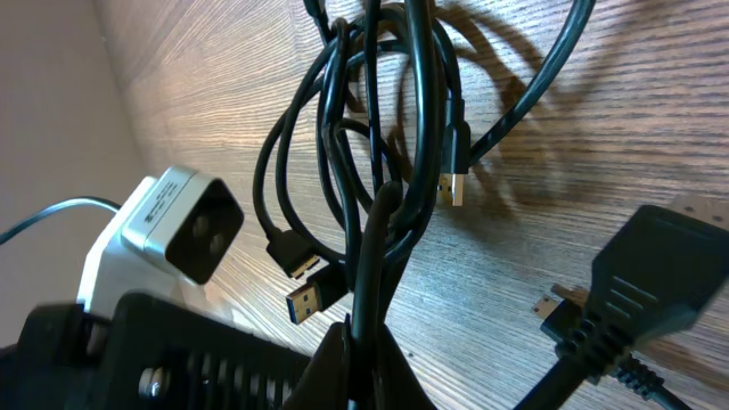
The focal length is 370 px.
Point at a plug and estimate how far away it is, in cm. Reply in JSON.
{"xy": [457, 138], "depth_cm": 12.4}
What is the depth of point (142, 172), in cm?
72.1
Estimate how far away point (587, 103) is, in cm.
12.2
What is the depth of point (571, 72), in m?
0.123
